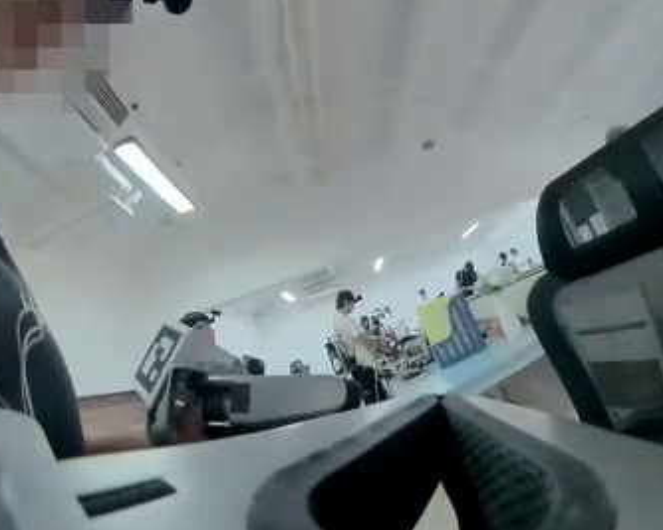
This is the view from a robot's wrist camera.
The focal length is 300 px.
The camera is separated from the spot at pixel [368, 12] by 7 feet.
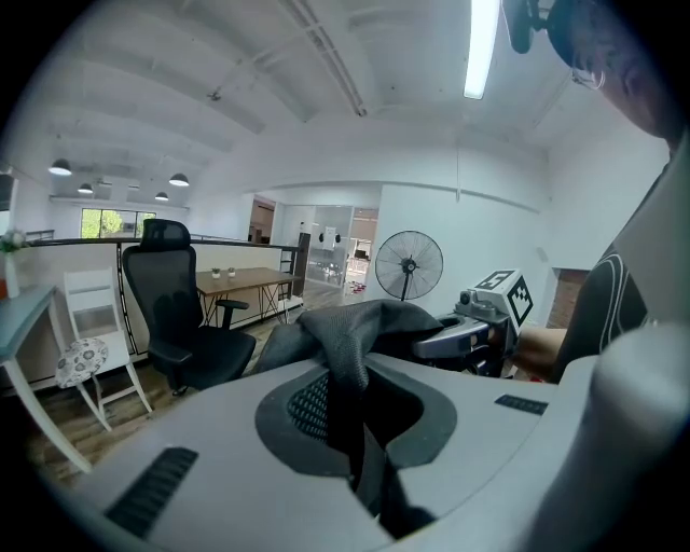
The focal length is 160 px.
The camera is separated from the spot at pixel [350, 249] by 15 feet.
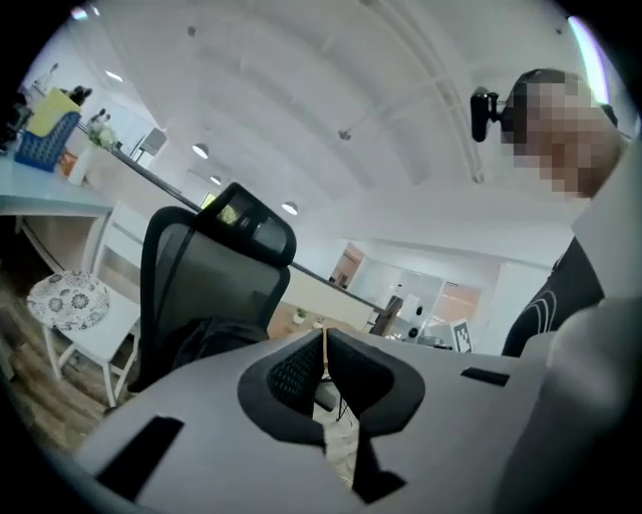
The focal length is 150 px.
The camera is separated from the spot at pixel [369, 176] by 11 feet.
